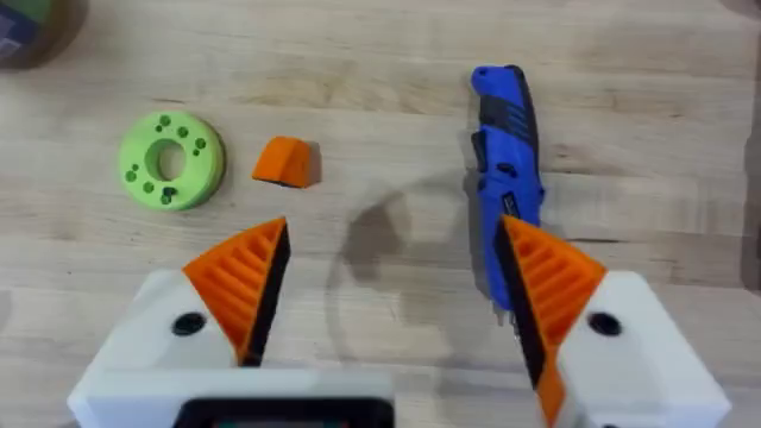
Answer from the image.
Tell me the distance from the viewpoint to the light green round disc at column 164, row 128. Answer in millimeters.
The light green round disc at column 164, row 128 sits about 385 mm away.
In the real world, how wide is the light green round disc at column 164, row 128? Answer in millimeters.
Maybe 91 mm.
